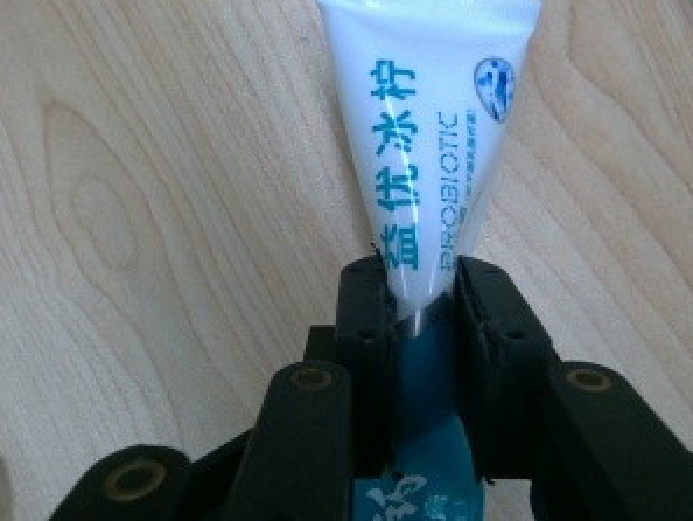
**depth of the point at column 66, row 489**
0.124 metres

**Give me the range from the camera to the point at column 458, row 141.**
0.087 metres

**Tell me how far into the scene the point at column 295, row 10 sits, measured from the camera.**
0.123 metres

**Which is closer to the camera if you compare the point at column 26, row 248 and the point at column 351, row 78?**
The point at column 351, row 78

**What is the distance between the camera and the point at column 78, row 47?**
0.127 metres

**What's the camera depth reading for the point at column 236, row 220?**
0.123 metres

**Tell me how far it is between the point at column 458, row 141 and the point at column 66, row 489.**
0.121 metres

